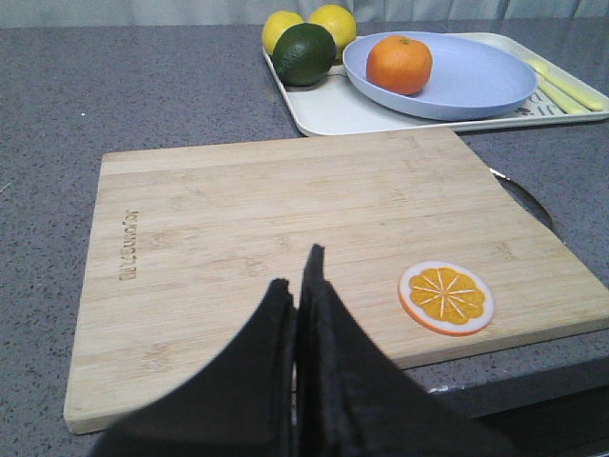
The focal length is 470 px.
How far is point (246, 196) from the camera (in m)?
0.366
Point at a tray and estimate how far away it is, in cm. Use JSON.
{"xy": [318, 107], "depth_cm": 52.6}
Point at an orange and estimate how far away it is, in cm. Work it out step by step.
Location: (401, 61)
Endpoints: (368, 55), (430, 73)
Size in pixels = √((430 − 368)² + (73 − 55)²) = 65 px
Actual size ≈ 7.2 cm
Distance = focal length × actual size / size in pixels = 470 × 7.2 / 65 = 52.1 cm
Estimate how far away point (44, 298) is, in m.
0.299
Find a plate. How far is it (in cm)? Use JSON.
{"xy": [479, 81], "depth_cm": 60.5}
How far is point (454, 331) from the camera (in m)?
0.272
